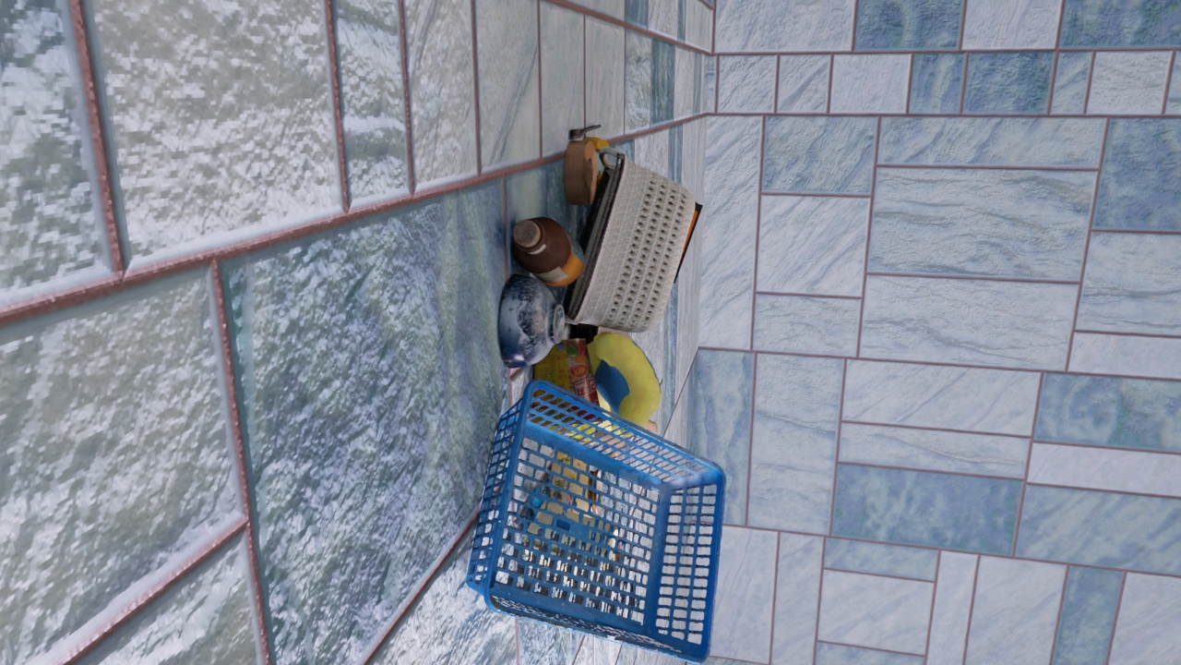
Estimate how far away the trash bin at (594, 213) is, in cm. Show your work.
Endpoints: (589, 209), (690, 244)
True span ≈ 17.1 cm
Span in the image = sqrt((690 - 589)^2 + (244 - 209)^2) = 107 px
Focal length ≈ 850 px
Depth = focal length * true span / span in the image = 850 * 17.1 / 107 = 135.8 cm
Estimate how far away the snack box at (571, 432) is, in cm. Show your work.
Endpoints: (547, 427), (589, 443)
True span ≈ 6.7 cm
Span in the image = sqrt((589 - 547)^2 + (443 - 427)^2) = 45 px
Depth = focal length * true span / span in the image = 850 * 6.7 / 45 = 126.6 cm
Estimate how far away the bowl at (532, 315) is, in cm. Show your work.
Endpoints: (526, 274), (526, 367)
True span ≈ 11.2 cm
Span in the image = 367 - 274 = 93 px
Depth = focal length * true span / span in the image = 850 * 11.2 / 93 = 102.4 cm
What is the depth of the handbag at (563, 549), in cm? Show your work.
Endpoints: (569, 504), (569, 598)
True span ≈ 12.9 cm
Span in the image = 598 - 504 = 94 px
Depth = focal length * true span / span in the image = 850 * 12.9 / 94 = 116.6 cm
